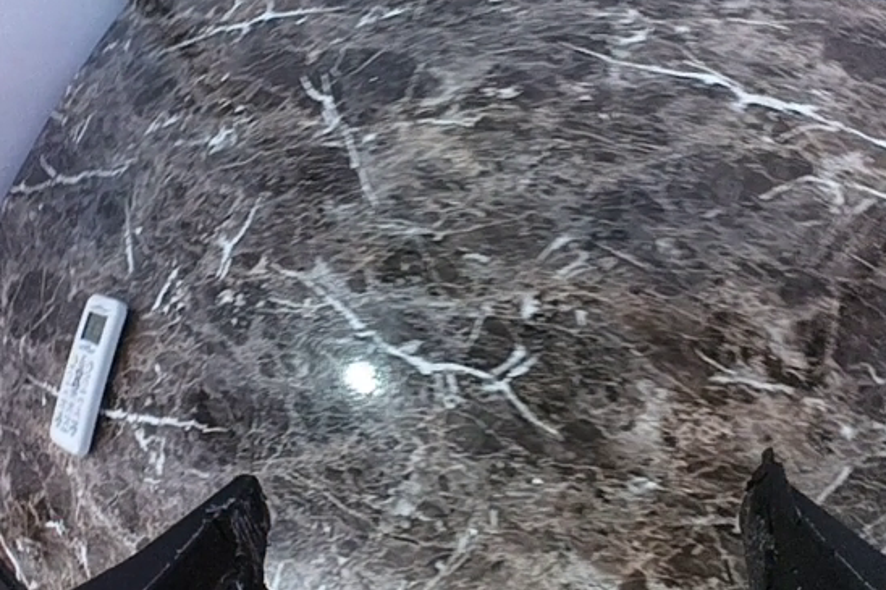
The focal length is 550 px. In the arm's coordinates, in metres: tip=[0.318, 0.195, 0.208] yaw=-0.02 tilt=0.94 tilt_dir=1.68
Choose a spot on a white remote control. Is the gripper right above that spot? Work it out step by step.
White remote control: pixel (102, 320)
Going straight down, the gripper lands at: (573, 503)
Offset right in the picture: about -0.362 m
Offset up in the picture: about 0.108 m
Picture right, in the arm's axes = (cos(yaw), sin(yaw)) = (cos(-0.02), sin(-0.02)) = (1.000, -0.020)
Picture up, in the arm's axes = (-sin(yaw), cos(yaw)) = (0.020, 1.000)
Move = offset right * picture right + offset up * picture up = -0.362 * (1.000, -0.020) + 0.108 * (0.020, 1.000) = (-0.360, 0.115) m
Target = tip + move = (0.318, 0.195) + (-0.360, 0.115) = (-0.042, 0.310) m
Length of the move = sqrt((-0.360)^2 + 0.115^2) = 0.378 m
Lined up (within 0.02 m)? 0.378 >= 0.02, so no
